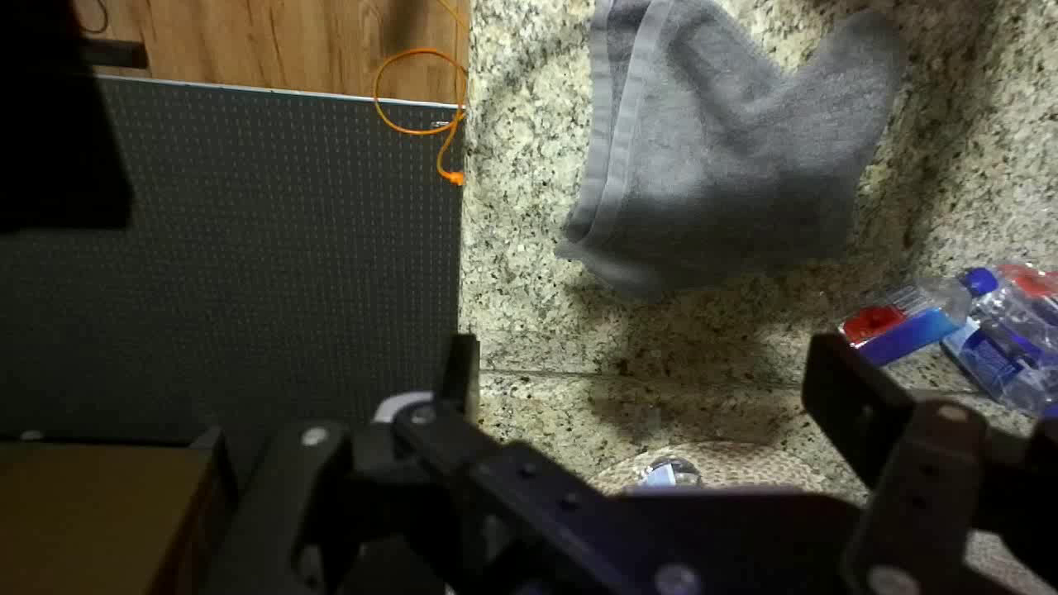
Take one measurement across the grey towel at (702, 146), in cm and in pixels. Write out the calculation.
Physical span ≈ 28.6 cm
Edge pixels: (590, 130), (863, 171)
Span in pixels = √((863 - 590)² + (171 - 130)²) = 276 px
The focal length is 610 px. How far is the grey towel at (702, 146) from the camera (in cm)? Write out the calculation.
Distance = focal length × physical span / span in pixels = 610 × 28.6 / 276 = 63.2 cm
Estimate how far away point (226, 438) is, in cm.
200.1
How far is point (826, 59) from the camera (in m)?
0.57
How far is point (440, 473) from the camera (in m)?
0.10
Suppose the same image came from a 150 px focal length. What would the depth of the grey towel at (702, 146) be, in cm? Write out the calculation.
Distance = focal length × physical span / span in pixels = 150 × 28.6 / 276 = 15.5 cm
